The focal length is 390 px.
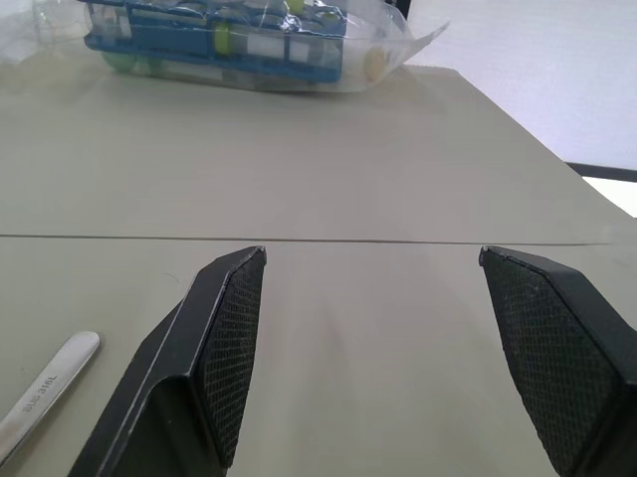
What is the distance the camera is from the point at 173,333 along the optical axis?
0.06m

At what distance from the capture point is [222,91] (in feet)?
1.35

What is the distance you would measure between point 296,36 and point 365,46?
72mm

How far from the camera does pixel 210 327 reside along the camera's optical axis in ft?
0.21

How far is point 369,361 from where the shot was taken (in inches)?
5.92

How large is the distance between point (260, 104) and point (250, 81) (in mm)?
30

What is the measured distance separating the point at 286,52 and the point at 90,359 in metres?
0.34

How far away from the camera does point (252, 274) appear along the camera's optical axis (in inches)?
3.45

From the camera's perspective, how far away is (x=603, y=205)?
31.0cm

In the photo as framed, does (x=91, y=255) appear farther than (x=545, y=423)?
Yes

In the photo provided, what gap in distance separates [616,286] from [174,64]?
410mm

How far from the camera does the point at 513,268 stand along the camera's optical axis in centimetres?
8.5

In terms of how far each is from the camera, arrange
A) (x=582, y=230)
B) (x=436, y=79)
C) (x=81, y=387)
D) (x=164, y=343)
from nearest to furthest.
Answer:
(x=164, y=343), (x=81, y=387), (x=582, y=230), (x=436, y=79)

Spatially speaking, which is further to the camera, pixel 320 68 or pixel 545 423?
pixel 320 68

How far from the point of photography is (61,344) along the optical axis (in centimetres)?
15.2

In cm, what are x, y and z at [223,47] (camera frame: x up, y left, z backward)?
(18.7, 8.7, -38.0)

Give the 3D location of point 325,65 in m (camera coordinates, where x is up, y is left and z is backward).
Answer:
(0.177, -0.014, -0.398)

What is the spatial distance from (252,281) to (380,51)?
383mm

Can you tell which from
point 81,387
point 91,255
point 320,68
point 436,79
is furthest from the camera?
point 436,79

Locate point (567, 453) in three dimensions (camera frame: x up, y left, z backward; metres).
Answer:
(-0.036, -0.043, -0.065)

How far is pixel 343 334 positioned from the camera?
0.534ft

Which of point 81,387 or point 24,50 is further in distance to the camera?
point 24,50

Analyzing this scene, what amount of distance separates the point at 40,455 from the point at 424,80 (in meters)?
0.55
